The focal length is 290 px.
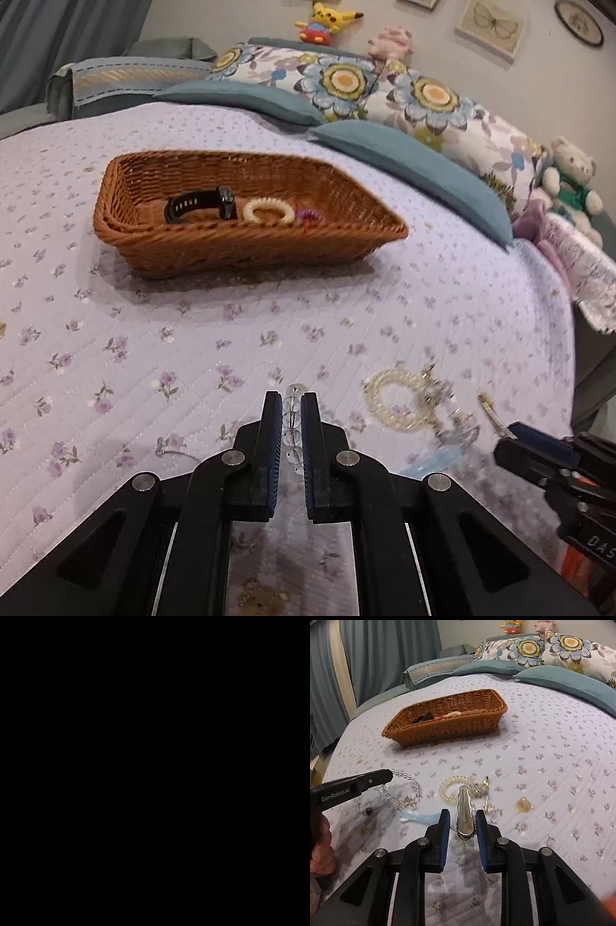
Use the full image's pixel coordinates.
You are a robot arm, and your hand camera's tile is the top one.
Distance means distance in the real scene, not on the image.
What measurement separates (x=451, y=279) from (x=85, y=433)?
43.0cm

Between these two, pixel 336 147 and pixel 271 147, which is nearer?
pixel 271 147

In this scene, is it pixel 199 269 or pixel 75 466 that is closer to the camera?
pixel 75 466

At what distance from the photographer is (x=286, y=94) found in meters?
0.728

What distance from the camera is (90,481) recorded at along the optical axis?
9.0cm

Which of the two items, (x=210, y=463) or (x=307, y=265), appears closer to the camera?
(x=210, y=463)

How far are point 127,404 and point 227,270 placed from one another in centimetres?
14.5

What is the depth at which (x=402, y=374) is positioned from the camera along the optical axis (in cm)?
21.6

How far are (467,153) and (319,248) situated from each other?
0.825 m

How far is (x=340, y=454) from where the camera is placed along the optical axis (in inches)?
3.07

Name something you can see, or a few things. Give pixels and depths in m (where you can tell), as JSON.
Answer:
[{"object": "teddy bear", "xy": [572, 182]}, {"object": "cream ring", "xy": [268, 210]}, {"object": "wicker basket", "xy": [252, 246]}, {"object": "thin silver chain", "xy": [174, 452]}, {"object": "black watch", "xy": [200, 203], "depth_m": 0.250}, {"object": "clear bead bracelet", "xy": [292, 429]}]

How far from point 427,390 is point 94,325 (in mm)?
244

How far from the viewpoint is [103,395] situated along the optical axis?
0.412 feet

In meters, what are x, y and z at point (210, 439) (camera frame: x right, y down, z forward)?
(-0.050, 0.067, 0.134)

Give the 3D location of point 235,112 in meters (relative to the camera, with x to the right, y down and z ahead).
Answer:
(-0.214, -0.614, 0.744)

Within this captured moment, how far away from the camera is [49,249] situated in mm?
184

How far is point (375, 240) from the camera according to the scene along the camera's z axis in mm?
260

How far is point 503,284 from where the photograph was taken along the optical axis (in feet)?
1.611
